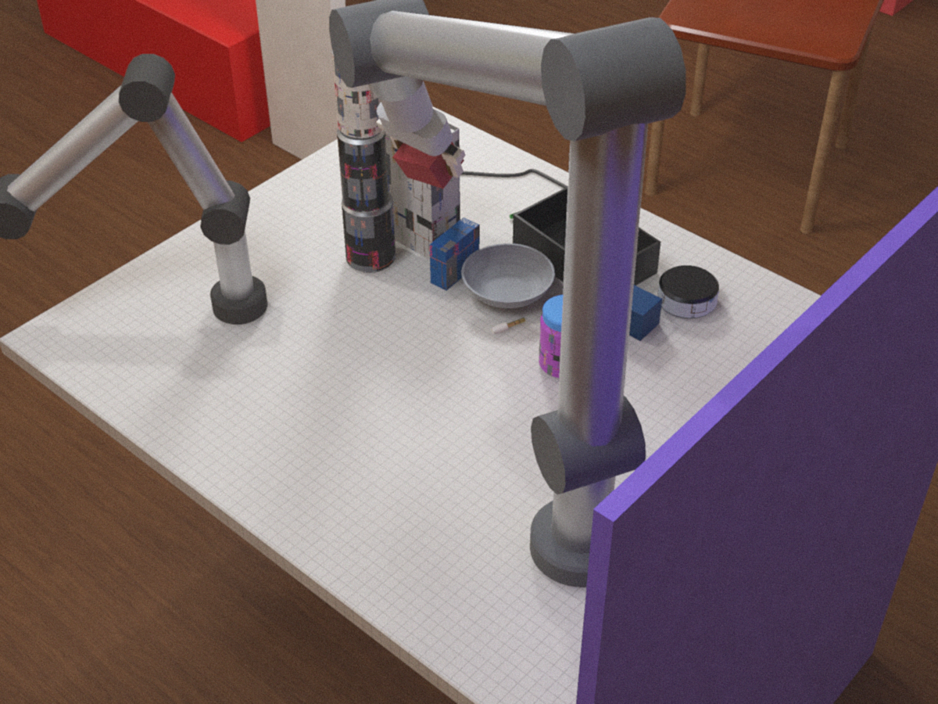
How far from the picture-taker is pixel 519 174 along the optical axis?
216.2 cm

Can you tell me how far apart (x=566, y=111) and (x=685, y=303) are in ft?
2.495

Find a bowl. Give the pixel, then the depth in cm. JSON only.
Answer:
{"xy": [507, 274], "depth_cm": 197.8}

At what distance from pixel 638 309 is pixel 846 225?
4.914ft

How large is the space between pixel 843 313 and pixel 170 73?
2.906ft

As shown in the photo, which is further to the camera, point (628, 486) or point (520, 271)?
point (520, 271)

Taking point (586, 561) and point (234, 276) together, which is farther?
point (234, 276)

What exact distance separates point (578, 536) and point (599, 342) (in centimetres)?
29.5

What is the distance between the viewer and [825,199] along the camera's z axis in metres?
3.258

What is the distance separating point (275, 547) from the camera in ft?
5.285

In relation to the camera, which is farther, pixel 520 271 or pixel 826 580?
pixel 520 271

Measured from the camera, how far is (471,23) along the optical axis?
4.454 feet

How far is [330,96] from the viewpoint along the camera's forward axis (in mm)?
3161

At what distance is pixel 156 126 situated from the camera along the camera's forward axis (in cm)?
169.8

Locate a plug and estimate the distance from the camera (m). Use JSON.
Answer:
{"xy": [506, 326], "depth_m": 1.886}

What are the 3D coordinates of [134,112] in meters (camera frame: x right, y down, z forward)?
(-0.412, -0.296, 1.671)

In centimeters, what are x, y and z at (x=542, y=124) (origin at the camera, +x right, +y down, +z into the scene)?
(19.1, -58.7, 349.8)

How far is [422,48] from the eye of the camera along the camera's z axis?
54.95 inches

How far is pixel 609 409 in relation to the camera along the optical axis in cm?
140.7
